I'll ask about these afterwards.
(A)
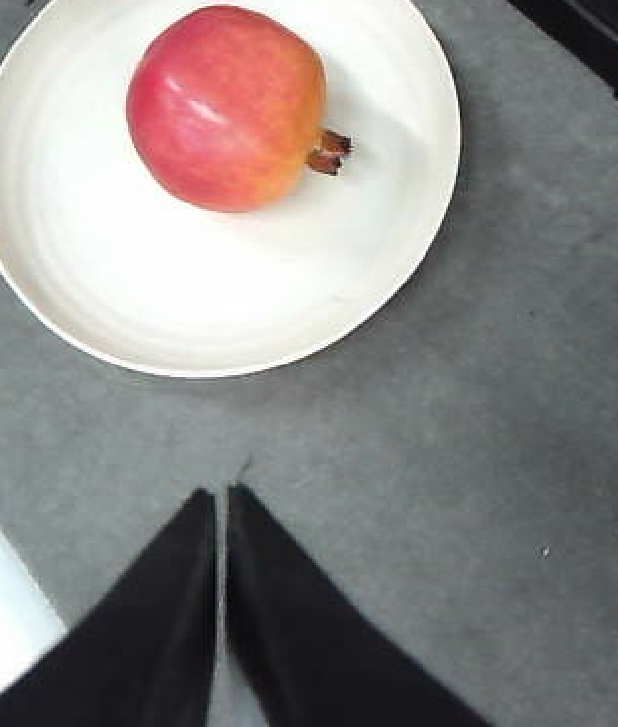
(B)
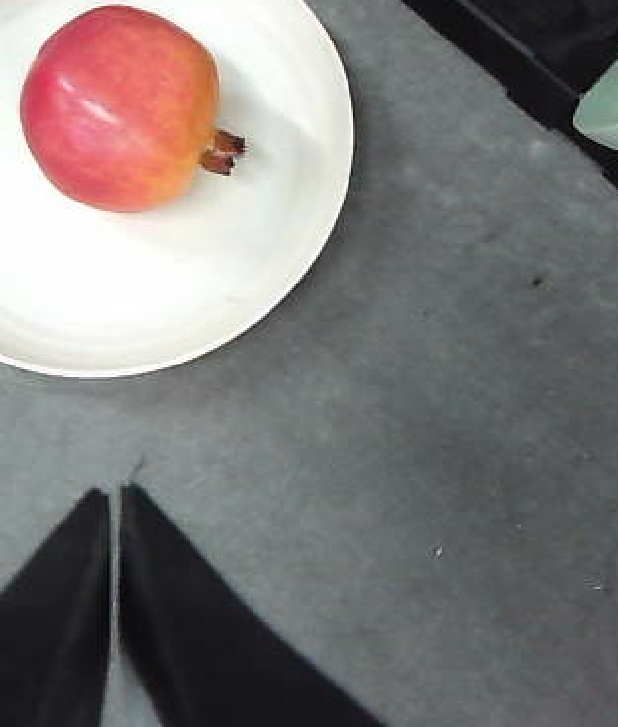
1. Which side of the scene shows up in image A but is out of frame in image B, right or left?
left
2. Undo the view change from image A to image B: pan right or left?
left
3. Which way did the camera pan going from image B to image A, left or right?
left
